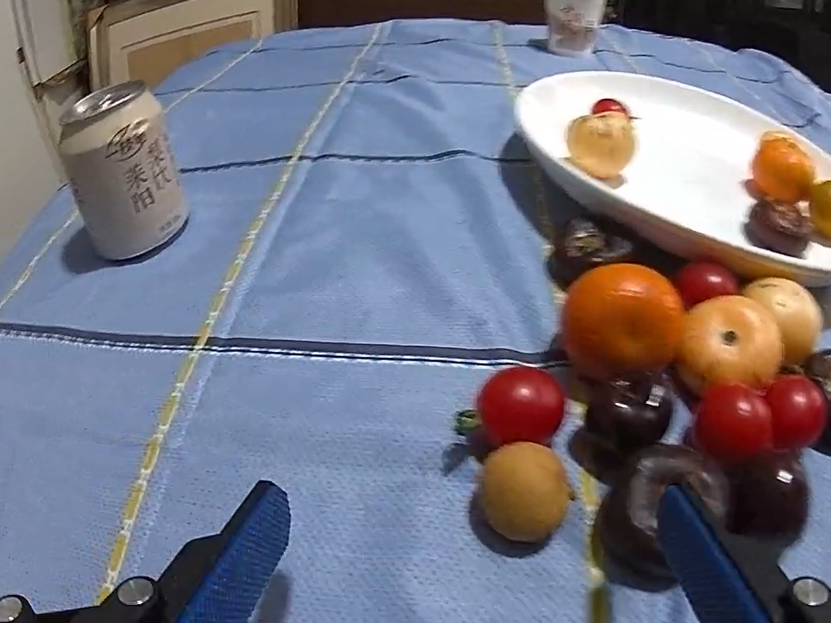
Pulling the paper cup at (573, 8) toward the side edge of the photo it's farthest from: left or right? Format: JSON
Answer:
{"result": "left"}
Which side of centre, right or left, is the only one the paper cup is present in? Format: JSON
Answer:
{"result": "right"}
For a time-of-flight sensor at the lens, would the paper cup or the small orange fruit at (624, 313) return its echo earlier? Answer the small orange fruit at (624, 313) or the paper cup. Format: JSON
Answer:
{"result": "the small orange fruit"}
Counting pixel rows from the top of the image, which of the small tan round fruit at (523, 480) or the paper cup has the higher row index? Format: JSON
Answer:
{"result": "the small tan round fruit"}
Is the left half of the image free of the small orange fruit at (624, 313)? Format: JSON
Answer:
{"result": "yes"}
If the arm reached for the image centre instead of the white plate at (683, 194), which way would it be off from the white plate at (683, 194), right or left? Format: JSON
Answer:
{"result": "left"}
